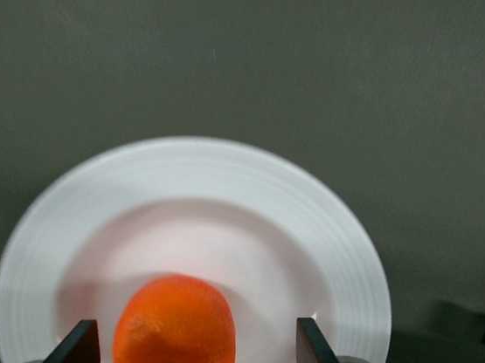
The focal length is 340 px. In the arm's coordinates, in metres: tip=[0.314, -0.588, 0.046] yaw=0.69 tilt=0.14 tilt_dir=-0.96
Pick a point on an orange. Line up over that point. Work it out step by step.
Orange: pixel (174, 344)
Where the gripper would land: (198, 340)
Gap right in the picture ≈ -0.010 m
Gap up in the picture ≈ 0.005 m
Picture right, in the arm's axes = (cos(yaw), sin(yaw)) = (cos(0.69), sin(0.69)) = (0.771, 0.637)
Picture up, in the arm's axes = (-sin(yaw), cos(yaw)) = (-0.637, 0.771)
Move = gap right × picture right + gap up × picture up = -0.010 × (0.771, 0.637) + 0.005 × (-0.637, 0.771) = (-0.011, -0.003) m
Target = tip + move = (0.314, -0.588) + (-0.011, -0.003) = (0.303, -0.591) m
Length of the move = √((-0.011)² + (-0.003)²) = 0.011 m
Already lined up (within 0.02 m)? 0.011 < 0.02, so yes
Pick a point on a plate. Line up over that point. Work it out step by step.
Plate: pixel (218, 211)
Where the gripper would land: (198, 340)
Gap right in the picture ≈ 0.010 m
Gap up in the picture ≈ 0.056 m
Picture right, in the arm's axes = (cos(yaw), sin(yaw)) = (cos(0.69), sin(0.69)) = (0.771, 0.637)
Picture up, in the arm's axes = (-sin(yaw), cos(yaw)) = (-0.637, 0.771)
Move = gap right × picture right + gap up × picture up = 0.010 × (0.771, 0.637) + 0.056 × (-0.637, 0.771) = (-0.028, 0.050) m
Target = tip + move = (0.314, -0.588) + (-0.028, 0.050) = (0.286, -0.538) m
Length of the move = √((-0.028)² + 0.050²) = 0.057 m
Already lined up (within 0.02 m)? 0.057 ≥ 0.02, so no
